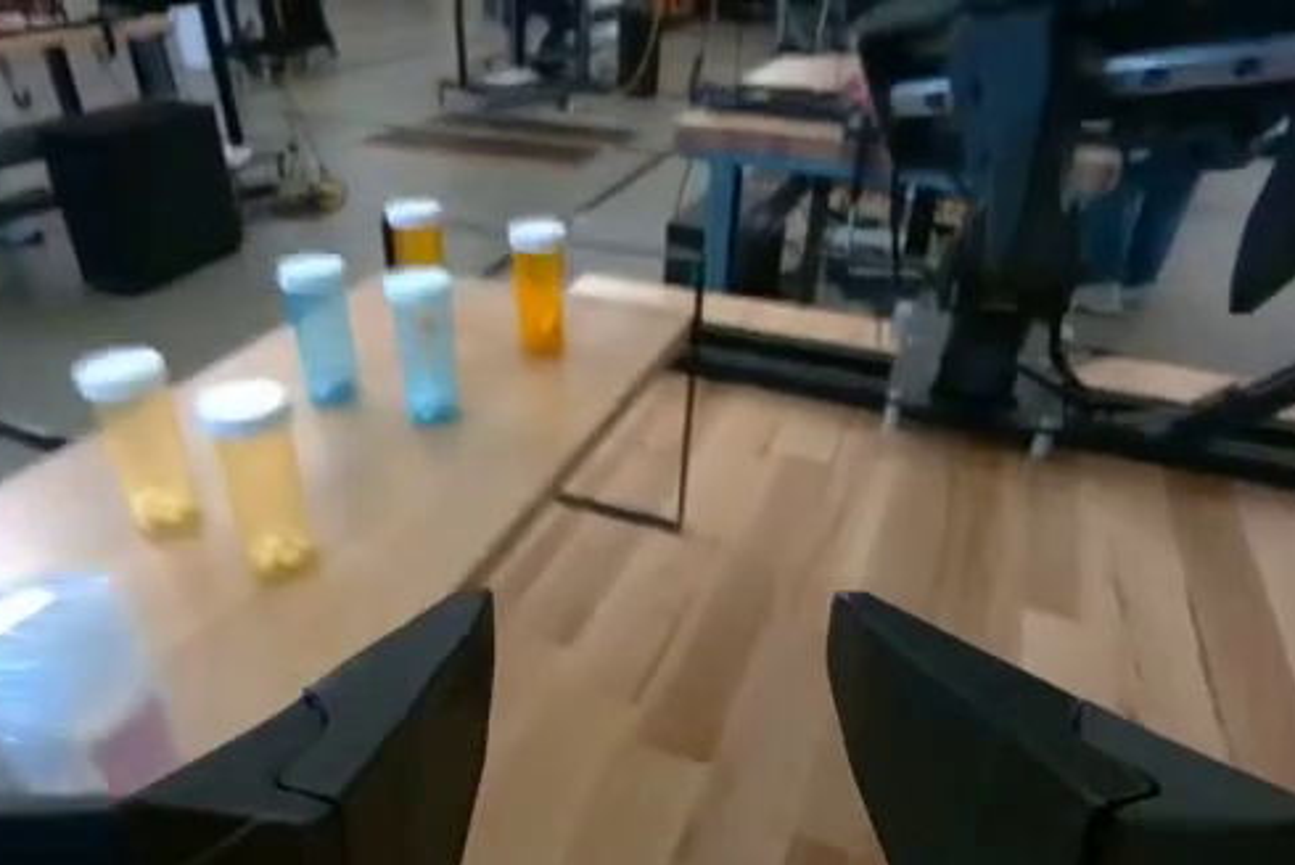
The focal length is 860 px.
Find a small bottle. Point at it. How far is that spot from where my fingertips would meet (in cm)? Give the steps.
Where the fingertips would meet: at (679, 633), depth: about 11.0 cm
Small bottle: at (122, 371), depth: about 27.8 cm
Forward = object depth - fingertip depth = 27.8 - 11.0 = 16.8 cm
Right of the fingertips: about -16.6 cm
Down from the fingertips: about -5.6 cm
Distance = sqrt(forward^2 + right^2 + down^2) = sqrt(16.8^2 + (-16.6)^2 + (-5.6)^2) = 24.3 cm
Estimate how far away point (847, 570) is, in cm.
51.3
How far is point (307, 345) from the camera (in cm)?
37.0
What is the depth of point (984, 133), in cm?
25.2
